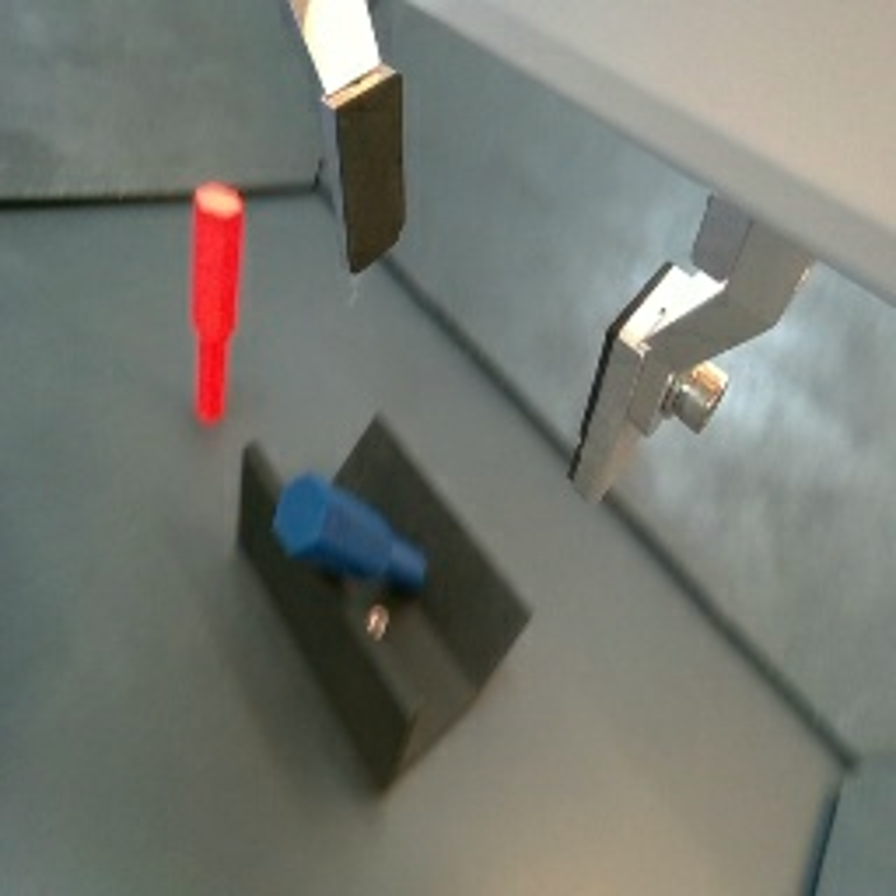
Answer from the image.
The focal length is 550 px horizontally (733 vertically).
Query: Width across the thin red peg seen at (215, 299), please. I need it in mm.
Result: 23 mm, roughly.
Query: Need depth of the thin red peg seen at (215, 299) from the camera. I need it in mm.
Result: Roughly 280 mm.
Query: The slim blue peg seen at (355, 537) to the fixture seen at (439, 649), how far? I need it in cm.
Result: Best guess: 8 cm.
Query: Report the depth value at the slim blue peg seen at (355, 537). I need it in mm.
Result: The depth is 211 mm.
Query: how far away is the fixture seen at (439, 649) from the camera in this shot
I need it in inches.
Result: I'd estimate 11 in.
